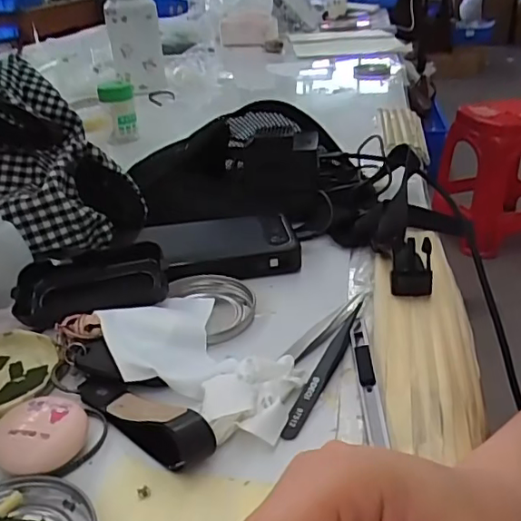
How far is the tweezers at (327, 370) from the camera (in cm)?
35.3
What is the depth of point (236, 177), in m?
0.534
